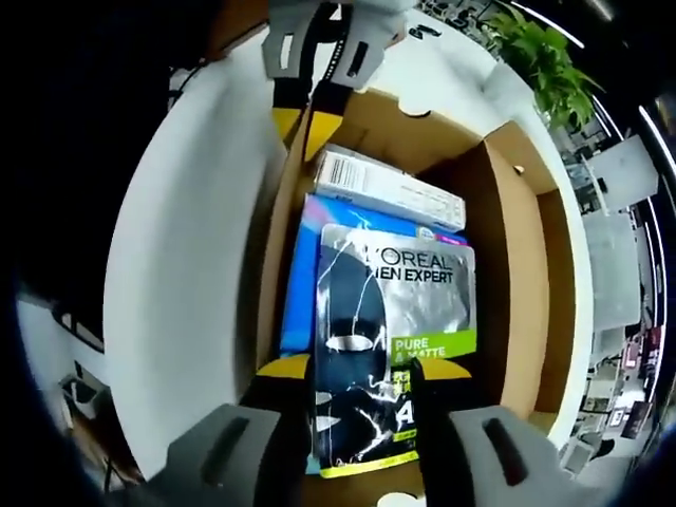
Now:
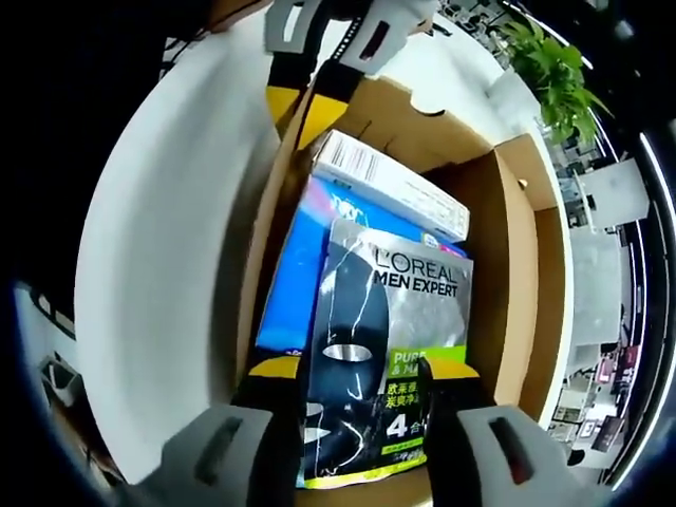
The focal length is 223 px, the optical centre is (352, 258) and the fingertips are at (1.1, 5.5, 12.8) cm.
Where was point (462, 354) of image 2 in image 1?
[471, 337]
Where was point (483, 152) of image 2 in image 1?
[473, 144]
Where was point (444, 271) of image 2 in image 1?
[436, 260]
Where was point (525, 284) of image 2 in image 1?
[530, 266]
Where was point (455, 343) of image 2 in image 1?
[458, 328]
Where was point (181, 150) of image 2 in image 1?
[199, 168]
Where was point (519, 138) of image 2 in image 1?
[505, 126]
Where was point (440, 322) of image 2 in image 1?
[439, 308]
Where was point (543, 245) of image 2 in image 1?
[548, 228]
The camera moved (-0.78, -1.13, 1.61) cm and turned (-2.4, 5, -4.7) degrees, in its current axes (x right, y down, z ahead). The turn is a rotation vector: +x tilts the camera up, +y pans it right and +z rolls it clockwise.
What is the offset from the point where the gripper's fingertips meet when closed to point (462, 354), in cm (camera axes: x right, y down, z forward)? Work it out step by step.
Same point in image 1: (471, 337)
Lens distortion: too large to triangulate
Depth ≈ 13.8 cm
Right of the camera ≈ 8.1 cm
Down from the camera ≈ 7.1 cm
From the fingertips = (right, down, depth) - fingertips = (8.1, 7.1, 13.8) - (1.1, 5.5, 12.8) = (7.0, 1.6, 1.0) cm
Between the fingers? no
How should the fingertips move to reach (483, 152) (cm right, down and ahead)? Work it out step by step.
Same point in image 1: (473, 144)
Lens distortion: significant, but it mostly cancels in the depth
Without the rotation = (473, 144) rotated by (2.4, -5, 4.7) degrees = (460, 147)
Shift in x = 460 - 483 = -23 px
Pixels from centre = 460 - 352 = 108 px
Depth = (focal length × move right - pixels from centre × move ahead) / shift = (223 × (-0.78) - 108 × 1.61) / (-23) = (-173.94 - 173.88) / (-23) = -347.82 / (-23) = 15.1 cm
Right of the camera ≈ 11.2 cm
Down from the camera ≈ -9.1 cm
From the fingertips = (right, down, depth) - fingertips = (11.2, -9.1, 15.1) - (1.1, 5.5, 12.8) = (10.1, -14.6, 2.3) cm
Between the fingers? no
